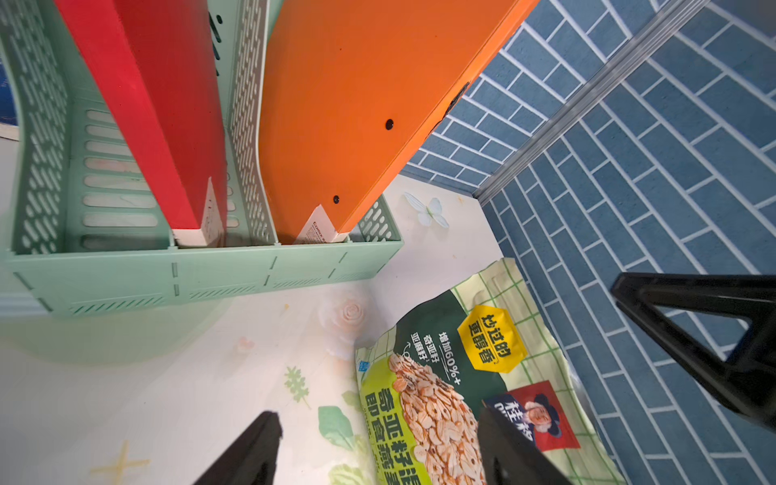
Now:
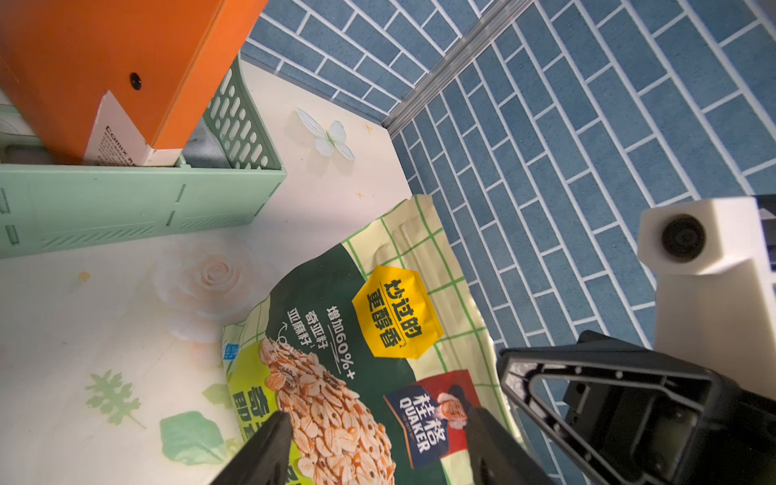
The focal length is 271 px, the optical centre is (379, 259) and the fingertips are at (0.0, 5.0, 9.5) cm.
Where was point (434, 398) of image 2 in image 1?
[522, 405]
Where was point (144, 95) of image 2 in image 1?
[339, 207]
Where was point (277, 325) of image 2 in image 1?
[402, 345]
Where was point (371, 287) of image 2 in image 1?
[471, 319]
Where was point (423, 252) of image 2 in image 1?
[509, 295]
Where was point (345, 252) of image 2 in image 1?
[452, 296]
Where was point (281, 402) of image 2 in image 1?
[403, 401]
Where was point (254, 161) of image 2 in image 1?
[381, 234]
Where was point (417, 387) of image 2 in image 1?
[508, 396]
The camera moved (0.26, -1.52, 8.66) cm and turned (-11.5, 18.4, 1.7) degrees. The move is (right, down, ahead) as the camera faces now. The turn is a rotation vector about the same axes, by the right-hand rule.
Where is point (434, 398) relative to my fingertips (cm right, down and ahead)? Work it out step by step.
Same point in image 1: (522, 405)
Lens distortion: small
Corrected for the turn = (522, 405) rotated by (11.5, -18.4, -1.7) degrees = (420, 328)
Shift in y = 328 - 398 = -70 px
Pixels from centre = 328 - 259 = 69 px
Depth = (focal length × move down - pixels from centre × move ahead) / shift = (271 × (-1.52) - 69 × 8.66) / (-70) = (-411.92 - 597.54) / (-70) = -1009.46 / (-70) = 14.4 cm
Right of the camera ≈ 2.9 cm
Down from the camera ≈ 6.9 cm
Offset = (right, down, depth) - fingertips = (2.9, 6.9, 14.4) - (0.0, 5.0, 9.5) = (2.9, 1.9, 4.9) cm
Between the fingers? no
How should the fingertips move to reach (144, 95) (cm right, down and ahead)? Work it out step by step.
Same point in image 1: (339, 207)
Lens distortion: small
Corrected for the turn = (339, 207) rotated by (11.5, -18.4, -1.7) degrees = (233, 140)
Shift in x = 233 - 144 = 89 px
Pixels from centre = 233 - 379 = -146 px
Depth = (focal length × move right - pixels from centre × move ahead) / shift = (271 × 0.26 - (-146) × 8.66) / 89 = (70.46 - (-1264.36)) / 89 = 1334.82 / 89 = 15.0 cm
Right of the camera ≈ -13.0 cm
Down from the camera ≈ -8.6 cm
Offset = (right, down, depth) - fingertips = (-13.0, -8.6, 15.0) - (0.0, 5.0, 9.5) = (-13.0, -13.6, 5.5) cm
Between the fingers? no
